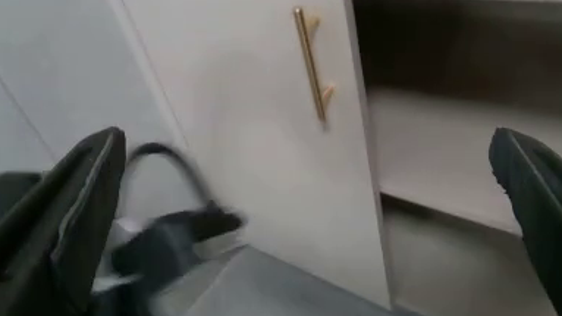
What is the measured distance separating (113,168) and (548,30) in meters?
0.96

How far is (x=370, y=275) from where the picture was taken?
856mm

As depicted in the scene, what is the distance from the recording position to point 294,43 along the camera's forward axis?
1.877ft

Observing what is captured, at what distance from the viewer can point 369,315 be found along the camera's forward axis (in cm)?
97.5

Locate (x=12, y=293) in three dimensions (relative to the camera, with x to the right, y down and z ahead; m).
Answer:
(-0.040, 0.020, 0.072)

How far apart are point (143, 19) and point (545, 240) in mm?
717

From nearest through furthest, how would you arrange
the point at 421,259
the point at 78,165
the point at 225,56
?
1. the point at 78,165
2. the point at 225,56
3. the point at 421,259

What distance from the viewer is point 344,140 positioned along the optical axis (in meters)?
0.65

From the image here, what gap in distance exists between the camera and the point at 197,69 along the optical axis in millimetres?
730

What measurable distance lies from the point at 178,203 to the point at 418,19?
0.62 meters

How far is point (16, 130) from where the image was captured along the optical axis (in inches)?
27.37

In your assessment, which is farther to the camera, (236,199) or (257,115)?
(236,199)

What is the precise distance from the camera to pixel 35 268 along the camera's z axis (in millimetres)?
77

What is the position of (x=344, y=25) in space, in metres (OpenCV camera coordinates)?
(0.067, -0.141, 0.509)

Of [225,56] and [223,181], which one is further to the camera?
[223,181]

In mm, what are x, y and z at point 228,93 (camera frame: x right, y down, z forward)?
(-80, -98, 726)

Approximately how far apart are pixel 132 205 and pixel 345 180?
1.390 ft

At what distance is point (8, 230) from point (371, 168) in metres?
0.60

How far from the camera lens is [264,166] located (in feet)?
2.67

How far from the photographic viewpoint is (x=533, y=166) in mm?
104

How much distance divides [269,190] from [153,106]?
0.844ft

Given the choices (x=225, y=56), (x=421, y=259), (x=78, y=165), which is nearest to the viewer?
(x=78, y=165)

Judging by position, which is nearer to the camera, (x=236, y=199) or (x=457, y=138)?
(x=457, y=138)
